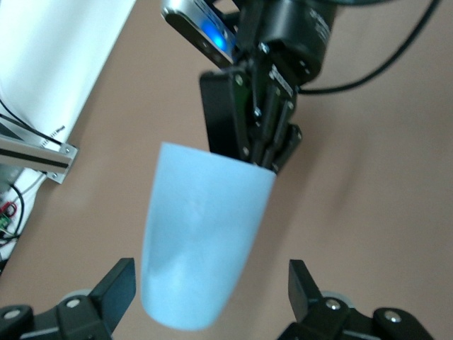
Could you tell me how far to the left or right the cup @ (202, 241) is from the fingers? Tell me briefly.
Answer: 0.6 cm to the left to line up with the cup @ (202, 241).
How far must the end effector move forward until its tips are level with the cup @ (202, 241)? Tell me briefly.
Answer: 0.7 cm.
